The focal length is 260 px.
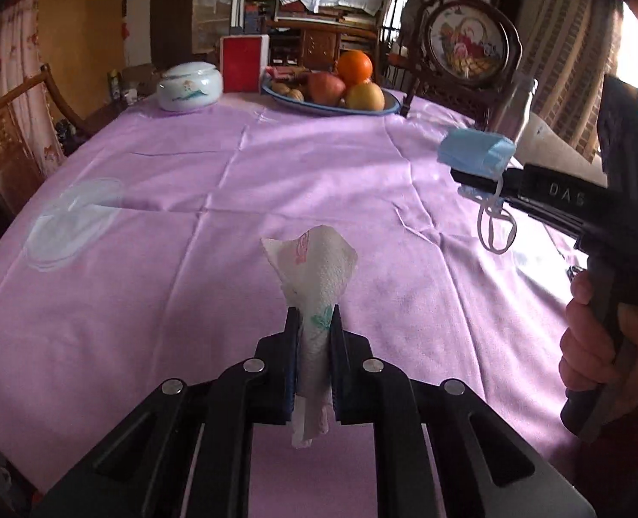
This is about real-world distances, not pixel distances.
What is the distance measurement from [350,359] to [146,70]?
2.43 m

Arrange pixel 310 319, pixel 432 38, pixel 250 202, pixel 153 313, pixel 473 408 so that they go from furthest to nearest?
pixel 432 38 > pixel 250 202 > pixel 153 313 > pixel 310 319 > pixel 473 408

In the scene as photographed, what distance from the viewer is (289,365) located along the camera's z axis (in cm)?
7.8

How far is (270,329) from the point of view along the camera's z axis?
0.561ft

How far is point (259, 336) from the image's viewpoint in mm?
166

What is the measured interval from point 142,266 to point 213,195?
105mm

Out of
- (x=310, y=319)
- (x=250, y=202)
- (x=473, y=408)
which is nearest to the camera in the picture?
(x=473, y=408)

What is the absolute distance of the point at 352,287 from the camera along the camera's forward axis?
0.20 m

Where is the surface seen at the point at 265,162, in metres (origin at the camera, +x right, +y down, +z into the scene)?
(-0.064, -0.116, 0.299)

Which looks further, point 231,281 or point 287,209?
point 287,209

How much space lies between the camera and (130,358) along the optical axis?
0.444 feet

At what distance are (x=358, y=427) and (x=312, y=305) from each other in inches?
3.61

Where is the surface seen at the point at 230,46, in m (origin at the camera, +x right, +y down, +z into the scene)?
(-0.189, -0.454, 0.405)

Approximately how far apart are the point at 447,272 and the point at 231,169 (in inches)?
10.12

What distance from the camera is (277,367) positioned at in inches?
3.05

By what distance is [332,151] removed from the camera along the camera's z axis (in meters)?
0.34

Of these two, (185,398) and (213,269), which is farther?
(213,269)

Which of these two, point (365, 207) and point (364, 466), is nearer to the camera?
point (364, 466)

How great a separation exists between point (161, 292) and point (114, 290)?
45 millimetres

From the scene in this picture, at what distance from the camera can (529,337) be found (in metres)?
0.19

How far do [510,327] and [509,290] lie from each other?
0.05 m

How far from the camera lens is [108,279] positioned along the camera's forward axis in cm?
16.7

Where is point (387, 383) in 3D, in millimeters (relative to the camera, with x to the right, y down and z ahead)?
(19, 35, 67)
